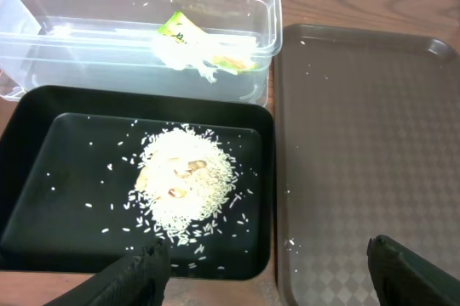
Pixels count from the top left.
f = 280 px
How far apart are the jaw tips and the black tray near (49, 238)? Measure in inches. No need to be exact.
About 11 inches straight-line.

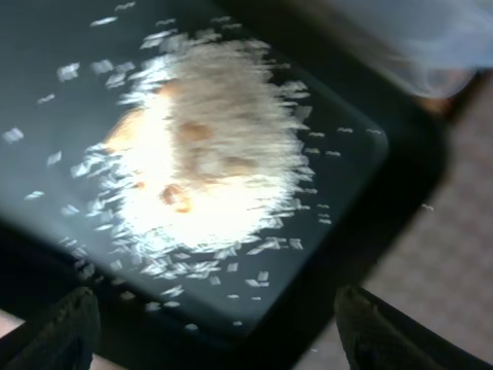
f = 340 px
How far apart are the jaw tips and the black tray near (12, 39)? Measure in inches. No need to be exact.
About 6 inches straight-line.

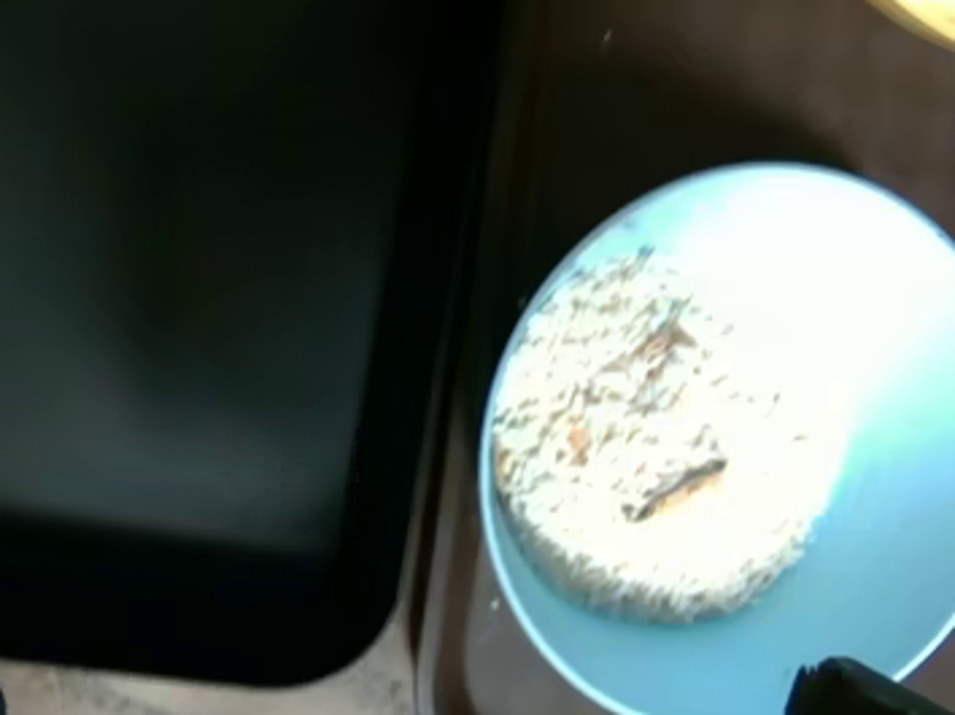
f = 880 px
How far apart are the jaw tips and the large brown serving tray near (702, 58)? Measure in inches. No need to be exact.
About 7 inches straight-line.

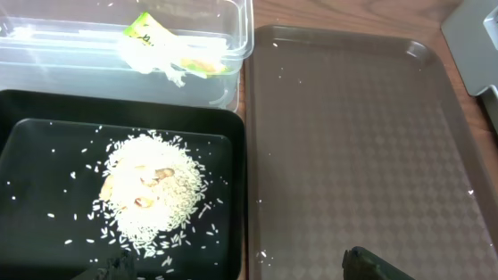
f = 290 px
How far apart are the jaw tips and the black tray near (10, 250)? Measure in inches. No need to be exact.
About 11 inches straight-line.

